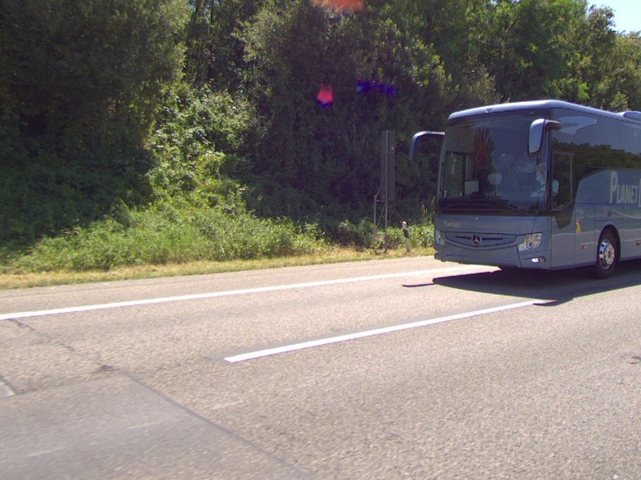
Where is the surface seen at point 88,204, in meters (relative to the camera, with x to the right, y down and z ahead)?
(-6.26, -0.93, 16.39)

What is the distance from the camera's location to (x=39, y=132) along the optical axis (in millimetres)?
19355

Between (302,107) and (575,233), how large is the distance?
42.1ft

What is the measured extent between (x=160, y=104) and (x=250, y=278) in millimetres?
13116

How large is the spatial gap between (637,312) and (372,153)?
15325 millimetres

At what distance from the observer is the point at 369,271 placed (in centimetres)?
1314

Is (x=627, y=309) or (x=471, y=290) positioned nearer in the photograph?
(x=627, y=309)

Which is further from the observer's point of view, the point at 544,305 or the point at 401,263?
the point at 401,263

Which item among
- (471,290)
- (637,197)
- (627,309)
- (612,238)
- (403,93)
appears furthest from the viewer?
(403,93)

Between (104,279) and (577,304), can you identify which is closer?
(577,304)

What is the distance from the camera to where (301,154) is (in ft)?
73.8

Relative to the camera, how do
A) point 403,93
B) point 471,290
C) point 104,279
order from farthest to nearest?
point 403,93
point 104,279
point 471,290

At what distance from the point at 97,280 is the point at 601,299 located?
8863 mm

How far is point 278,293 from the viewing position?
32.7 ft

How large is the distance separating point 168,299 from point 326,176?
13.8 meters

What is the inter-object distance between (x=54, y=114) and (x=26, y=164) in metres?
2.07

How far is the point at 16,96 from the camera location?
58.7 ft

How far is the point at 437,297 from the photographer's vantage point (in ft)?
32.0

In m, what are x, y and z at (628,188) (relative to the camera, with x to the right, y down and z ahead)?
(6.50, -1.05, 13.04)

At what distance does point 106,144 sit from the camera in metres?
19.6

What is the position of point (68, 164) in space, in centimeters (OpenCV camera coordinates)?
(-774, -223, 1857)

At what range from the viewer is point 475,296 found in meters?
9.78

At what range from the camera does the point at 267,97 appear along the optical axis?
27099 mm
